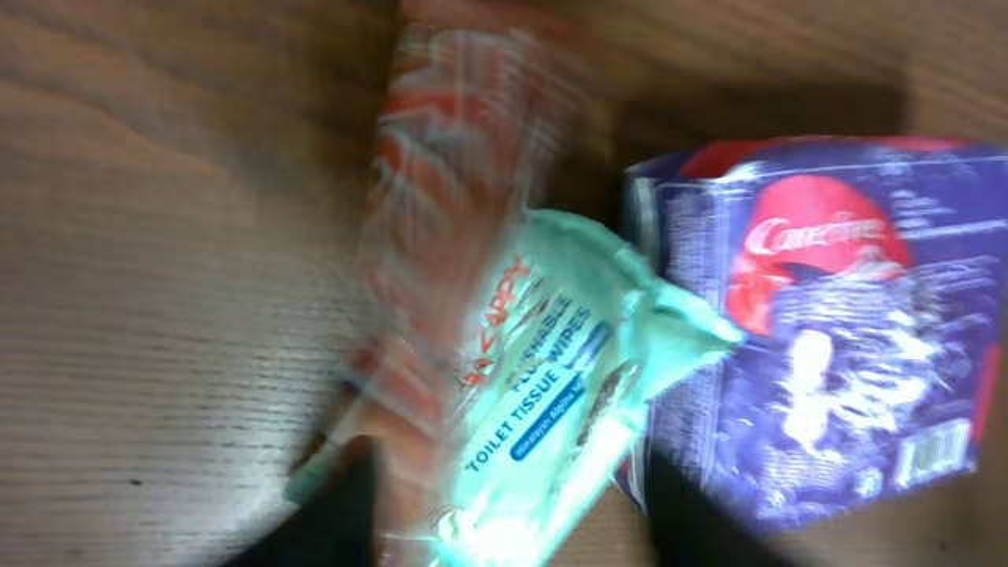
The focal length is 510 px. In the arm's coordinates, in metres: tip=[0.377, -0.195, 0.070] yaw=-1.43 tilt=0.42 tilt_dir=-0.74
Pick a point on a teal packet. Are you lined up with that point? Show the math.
Teal packet: at (592, 333)
Where the gripper would land: (445, 372)
Offset right in the image ~ 0.037 m
Offset up in the image ~ 0.012 m
Image right, in the arm's axes = (cos(yaw), sin(yaw)) = (cos(-1.43), sin(-1.43)) = (0.140, -0.990)
Image up, in the arm's axes = (-sin(yaw), cos(yaw)) = (0.990, 0.140)
Move = offset right * image right + offset up * image up = 0.037 * (0.140, -0.990) + 0.012 * (0.990, 0.140) = (0.017, -0.035) m
New position = tip + move = (0.377, -0.195) + (0.017, -0.035) = (0.394, -0.230) m
Distance to move = sqrt(0.017**2 + (-0.035)**2) = 0.039 m
Lined up (within 0.02 m)? 0.039 >= 0.02, so no
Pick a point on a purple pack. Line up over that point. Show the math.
Purple pack: at (835, 235)
Where the gripper would land: (445, 372)
Offset right in the image ~ 0.097 m
Offset up in the image ~ 0.040 m
Image right, in the arm's axes = (cos(yaw), sin(yaw)) = (cos(-1.43), sin(-1.43)) = (0.140, -0.990)
Image up, in the arm's axes = (-sin(yaw), cos(yaw)) = (0.990, 0.140)
Move = offset right * image right + offset up * image up = 0.097 * (0.140, -0.990) + 0.040 * (0.990, 0.140) = (0.053, -0.090) m
New position = tip + move = (0.377, -0.195) + (0.053, -0.090) = (0.430, -0.285) m
Distance to move = sqrt(0.053**2 + (-0.090)**2) = 0.104 m
Lined up already (within 0.02 m)? 0.104 >= 0.02, so no
